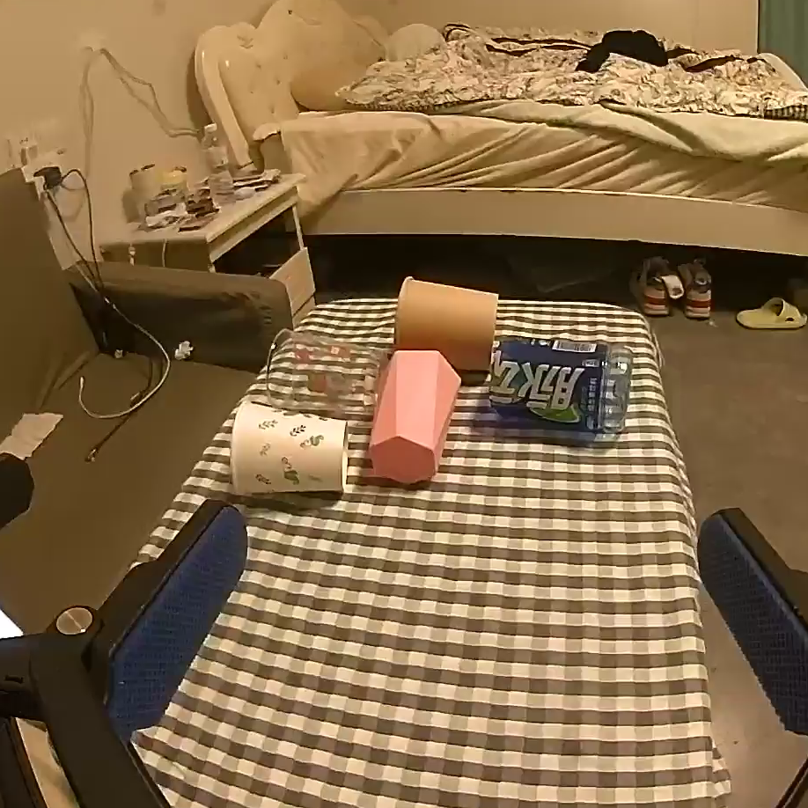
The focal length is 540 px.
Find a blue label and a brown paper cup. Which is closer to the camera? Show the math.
Blue label: at (559, 392), depth ~ 41.3 cm
Brown paper cup: at (448, 313), depth ~ 47.7 cm
Compare the depths: 41.3 < 47.7
Answer: blue label
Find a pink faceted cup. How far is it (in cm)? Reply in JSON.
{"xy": [414, 415], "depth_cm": 39.2}
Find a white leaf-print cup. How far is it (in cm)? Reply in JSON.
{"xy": [290, 459], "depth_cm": 35.9}
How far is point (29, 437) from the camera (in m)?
0.73
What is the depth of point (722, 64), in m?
1.76
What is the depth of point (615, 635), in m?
0.28
